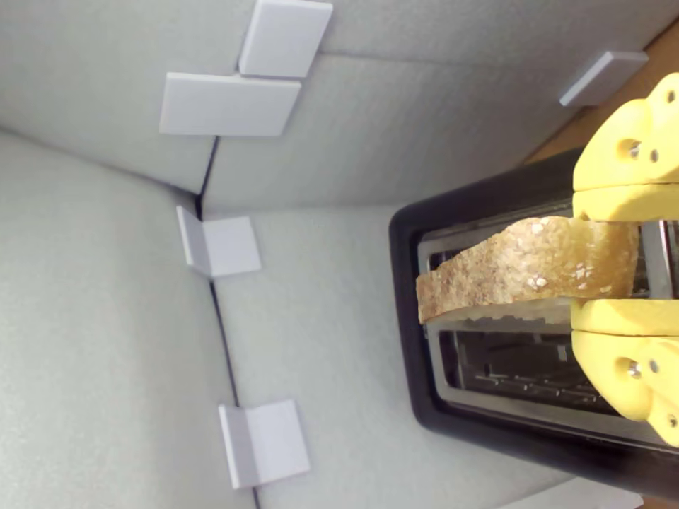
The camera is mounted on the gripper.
- the surface at column 366, row 24 ↔ the surface at column 132, row 288 distance: 321 millimetres
- the surface at column 490, row 156 rearward offset from the surface at column 477, row 223: 251 millimetres
- farther one between the surface at column 366, row 24 and the surface at column 220, row 270: the surface at column 220, row 270
